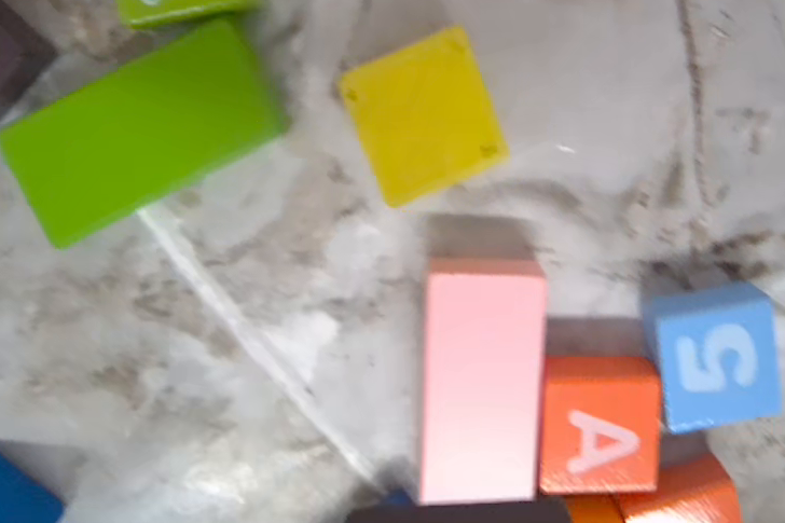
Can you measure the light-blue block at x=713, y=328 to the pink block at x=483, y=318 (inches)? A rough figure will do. 2 inches
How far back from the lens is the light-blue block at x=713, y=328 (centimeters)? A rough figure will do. 18 centimeters
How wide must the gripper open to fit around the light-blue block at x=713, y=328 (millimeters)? 30 millimeters
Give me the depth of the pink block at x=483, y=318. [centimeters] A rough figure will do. 18 centimeters
